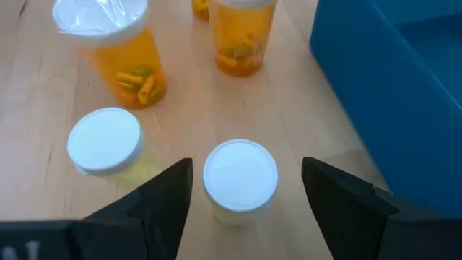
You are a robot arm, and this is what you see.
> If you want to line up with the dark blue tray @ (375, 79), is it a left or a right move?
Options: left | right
right
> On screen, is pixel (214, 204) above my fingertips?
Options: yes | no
no
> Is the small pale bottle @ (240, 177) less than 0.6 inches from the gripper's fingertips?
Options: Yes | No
No
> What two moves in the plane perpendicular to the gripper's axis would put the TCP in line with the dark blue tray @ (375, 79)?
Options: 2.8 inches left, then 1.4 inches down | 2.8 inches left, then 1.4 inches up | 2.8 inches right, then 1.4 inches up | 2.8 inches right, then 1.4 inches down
2.8 inches right, then 1.4 inches up
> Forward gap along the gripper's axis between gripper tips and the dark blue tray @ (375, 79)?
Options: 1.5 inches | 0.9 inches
1.5 inches
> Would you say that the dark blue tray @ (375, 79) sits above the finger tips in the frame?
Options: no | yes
yes
